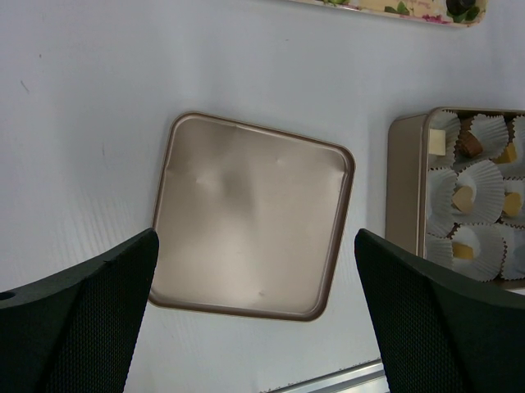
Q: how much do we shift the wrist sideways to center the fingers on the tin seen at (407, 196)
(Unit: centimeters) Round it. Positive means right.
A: 15
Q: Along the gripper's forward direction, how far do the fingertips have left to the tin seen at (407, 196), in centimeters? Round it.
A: 12
